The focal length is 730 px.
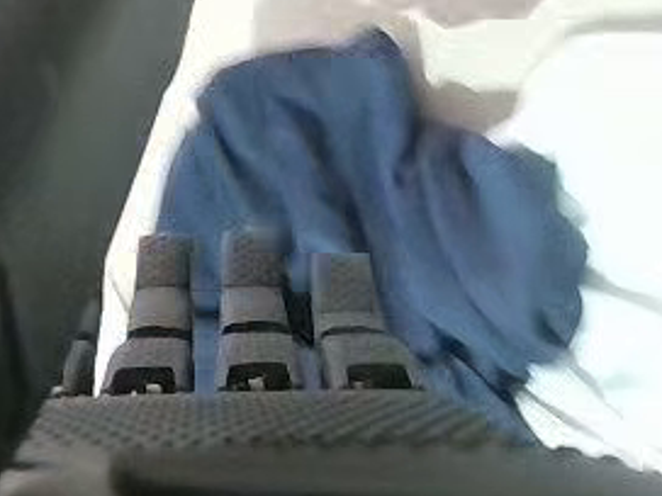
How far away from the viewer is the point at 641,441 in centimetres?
34.4

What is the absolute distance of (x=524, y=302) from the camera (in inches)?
13.03

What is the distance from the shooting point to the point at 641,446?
344 millimetres

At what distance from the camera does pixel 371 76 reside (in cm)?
39.4

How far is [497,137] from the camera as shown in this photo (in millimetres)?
380

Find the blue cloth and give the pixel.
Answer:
(407, 203)
